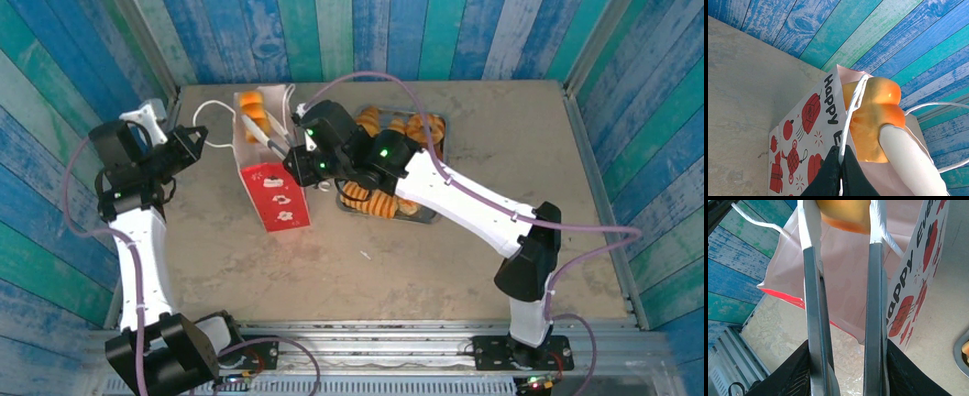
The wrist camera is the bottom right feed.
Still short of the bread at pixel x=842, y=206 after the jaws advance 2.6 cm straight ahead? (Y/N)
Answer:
Y.
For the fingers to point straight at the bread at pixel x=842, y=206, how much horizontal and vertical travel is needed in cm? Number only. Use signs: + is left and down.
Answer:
[+0.4, -6.9]
